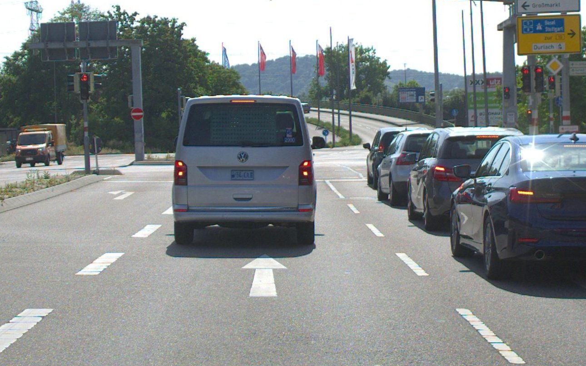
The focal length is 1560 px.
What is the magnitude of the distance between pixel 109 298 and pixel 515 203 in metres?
4.06

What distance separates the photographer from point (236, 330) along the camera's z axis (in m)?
11.7

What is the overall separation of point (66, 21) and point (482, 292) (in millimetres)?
61917

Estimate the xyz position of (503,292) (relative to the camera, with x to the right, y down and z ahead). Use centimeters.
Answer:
(194, 100, 1440)

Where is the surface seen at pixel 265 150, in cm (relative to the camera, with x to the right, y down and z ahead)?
(-34, -41, 1954)

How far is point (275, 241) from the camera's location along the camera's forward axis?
825 inches

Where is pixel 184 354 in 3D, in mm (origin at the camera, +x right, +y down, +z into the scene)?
(-721, 1139, 10375)

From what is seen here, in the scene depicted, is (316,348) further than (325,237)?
No

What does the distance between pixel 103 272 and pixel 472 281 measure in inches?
151

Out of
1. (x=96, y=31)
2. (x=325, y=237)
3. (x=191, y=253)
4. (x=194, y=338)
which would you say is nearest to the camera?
(x=194, y=338)

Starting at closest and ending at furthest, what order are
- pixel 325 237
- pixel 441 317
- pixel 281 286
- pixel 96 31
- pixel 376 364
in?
pixel 376 364
pixel 441 317
pixel 281 286
pixel 325 237
pixel 96 31

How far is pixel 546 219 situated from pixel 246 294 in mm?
2960

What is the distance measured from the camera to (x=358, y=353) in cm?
1055

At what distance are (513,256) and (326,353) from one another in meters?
4.84

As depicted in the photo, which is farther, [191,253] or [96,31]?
[96,31]

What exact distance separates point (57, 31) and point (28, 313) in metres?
62.9

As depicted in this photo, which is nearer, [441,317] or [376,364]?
[376,364]

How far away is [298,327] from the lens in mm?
11808

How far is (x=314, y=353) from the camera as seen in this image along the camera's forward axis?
10.5 meters

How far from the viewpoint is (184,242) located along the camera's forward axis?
20840mm

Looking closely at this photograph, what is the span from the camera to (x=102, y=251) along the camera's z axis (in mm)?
18879

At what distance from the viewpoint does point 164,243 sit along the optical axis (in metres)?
20.6

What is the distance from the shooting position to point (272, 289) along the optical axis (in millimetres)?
14715
